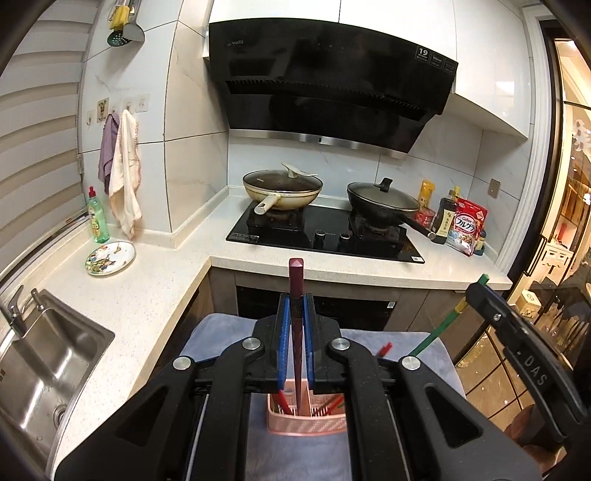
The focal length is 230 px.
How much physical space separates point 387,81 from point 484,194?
0.897 m

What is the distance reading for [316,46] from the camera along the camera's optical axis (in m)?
0.545

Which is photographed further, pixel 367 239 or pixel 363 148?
pixel 363 148

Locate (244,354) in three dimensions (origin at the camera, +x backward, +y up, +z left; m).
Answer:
(-0.073, -0.041, 0.019)

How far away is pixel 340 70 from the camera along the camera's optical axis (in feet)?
2.008

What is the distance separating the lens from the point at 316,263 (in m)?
0.725

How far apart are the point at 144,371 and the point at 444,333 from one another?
3.842ft

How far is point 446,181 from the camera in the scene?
1.093m

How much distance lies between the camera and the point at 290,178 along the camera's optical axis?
867 millimetres

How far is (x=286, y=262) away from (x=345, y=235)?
26.9cm

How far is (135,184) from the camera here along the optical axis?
582mm

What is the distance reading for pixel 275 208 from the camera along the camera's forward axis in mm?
844

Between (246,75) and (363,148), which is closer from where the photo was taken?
(246,75)

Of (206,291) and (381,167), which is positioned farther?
(381,167)

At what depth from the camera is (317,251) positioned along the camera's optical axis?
79.1 cm

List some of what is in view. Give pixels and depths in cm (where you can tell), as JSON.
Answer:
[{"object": "dark red chopstick", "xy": [296, 281]}, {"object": "green soap bottle", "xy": [97, 218]}, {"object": "blue-grey cloth", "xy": [221, 333], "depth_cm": 50.7}, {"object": "pink slotted utensil basket", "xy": [306, 426], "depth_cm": 27.4}, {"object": "painted plate", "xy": [110, 258], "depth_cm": 57.5}, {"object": "white counter", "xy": [155, 281], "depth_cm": 54.6}]

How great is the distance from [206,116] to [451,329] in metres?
1.455

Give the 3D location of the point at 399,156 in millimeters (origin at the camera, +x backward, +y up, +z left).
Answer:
(-1006, 420, -517)
